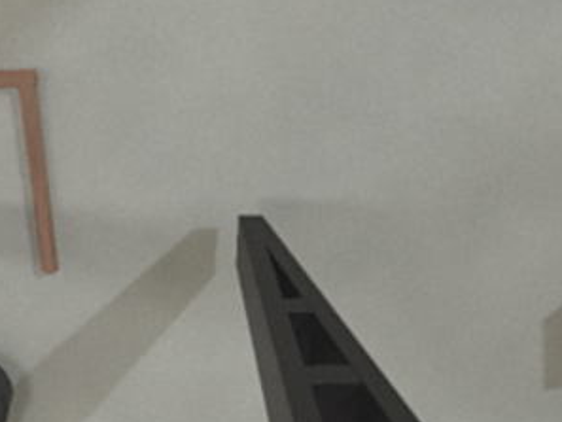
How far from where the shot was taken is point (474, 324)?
16.2cm

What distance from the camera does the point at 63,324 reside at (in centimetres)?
14.5

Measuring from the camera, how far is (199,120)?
5.01 inches

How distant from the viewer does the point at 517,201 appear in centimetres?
14.8

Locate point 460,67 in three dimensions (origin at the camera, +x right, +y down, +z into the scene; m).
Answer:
(0.032, -0.026, 0.131)

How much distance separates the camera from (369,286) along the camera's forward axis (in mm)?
153

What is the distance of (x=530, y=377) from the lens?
17.3cm

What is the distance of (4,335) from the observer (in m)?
0.14

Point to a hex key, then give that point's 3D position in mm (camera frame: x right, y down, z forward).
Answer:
(31,140), at (-45, -13, 120)

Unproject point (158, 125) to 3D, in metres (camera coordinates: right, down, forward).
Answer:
(-0.023, -0.016, 0.126)

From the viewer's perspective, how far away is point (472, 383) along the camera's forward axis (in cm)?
17.1
